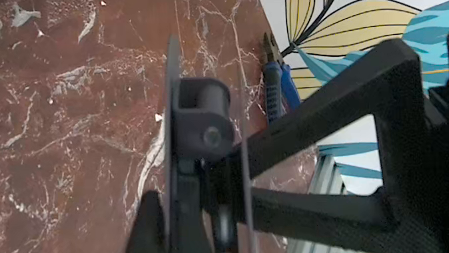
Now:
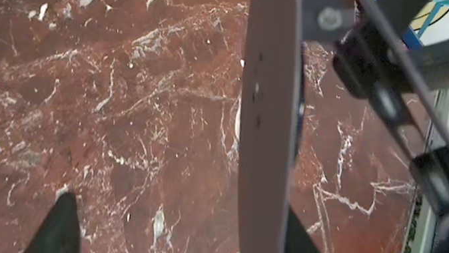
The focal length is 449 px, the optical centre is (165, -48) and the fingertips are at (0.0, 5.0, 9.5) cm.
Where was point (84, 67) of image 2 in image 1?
[3, 95]
